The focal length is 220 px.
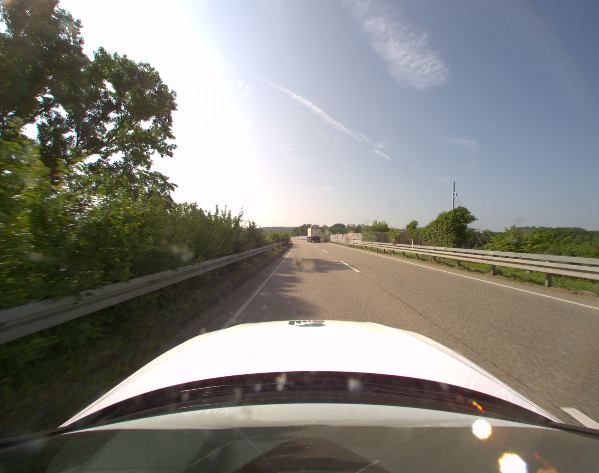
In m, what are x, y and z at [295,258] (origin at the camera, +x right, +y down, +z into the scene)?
(-0.61, 1.67, 16.14)

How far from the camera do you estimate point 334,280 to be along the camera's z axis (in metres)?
7.87

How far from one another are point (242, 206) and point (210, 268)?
3822 mm

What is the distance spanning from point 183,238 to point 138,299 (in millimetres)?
1316

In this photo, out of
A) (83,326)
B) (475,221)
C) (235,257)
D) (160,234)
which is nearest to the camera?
(83,326)

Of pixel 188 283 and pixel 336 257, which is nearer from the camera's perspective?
pixel 188 283

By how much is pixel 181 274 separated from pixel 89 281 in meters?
2.43

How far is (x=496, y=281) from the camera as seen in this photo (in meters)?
7.36

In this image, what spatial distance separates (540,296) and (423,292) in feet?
8.66

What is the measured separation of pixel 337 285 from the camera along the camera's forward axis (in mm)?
7200

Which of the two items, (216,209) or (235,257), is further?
(235,257)

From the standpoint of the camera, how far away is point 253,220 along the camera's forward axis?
14760 mm

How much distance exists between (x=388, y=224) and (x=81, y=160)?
118ft

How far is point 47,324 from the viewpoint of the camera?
2339 mm

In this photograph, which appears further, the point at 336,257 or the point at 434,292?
the point at 336,257

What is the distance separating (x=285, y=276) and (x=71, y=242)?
21.8 feet

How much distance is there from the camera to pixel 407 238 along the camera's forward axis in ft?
75.1

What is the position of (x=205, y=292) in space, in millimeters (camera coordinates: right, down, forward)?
(-2460, 1410, 5626)

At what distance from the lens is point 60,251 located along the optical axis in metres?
2.62

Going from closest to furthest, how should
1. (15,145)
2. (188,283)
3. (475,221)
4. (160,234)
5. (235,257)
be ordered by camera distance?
(15,145) → (160,234) → (188,283) → (235,257) → (475,221)

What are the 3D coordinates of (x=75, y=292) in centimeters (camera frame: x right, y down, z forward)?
(-256, 64, 251)

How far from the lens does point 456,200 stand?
16686 mm

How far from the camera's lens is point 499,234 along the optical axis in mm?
13885
